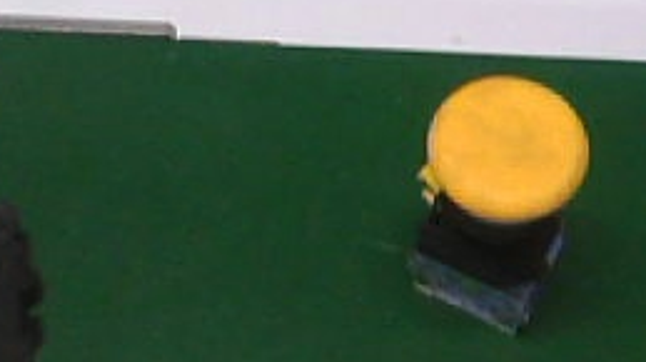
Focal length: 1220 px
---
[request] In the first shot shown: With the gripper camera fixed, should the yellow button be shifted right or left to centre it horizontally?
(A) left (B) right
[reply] A
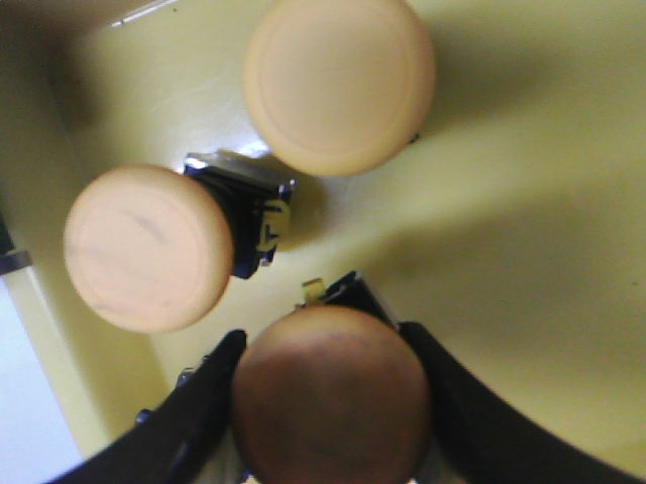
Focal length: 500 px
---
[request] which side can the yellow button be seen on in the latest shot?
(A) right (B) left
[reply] B
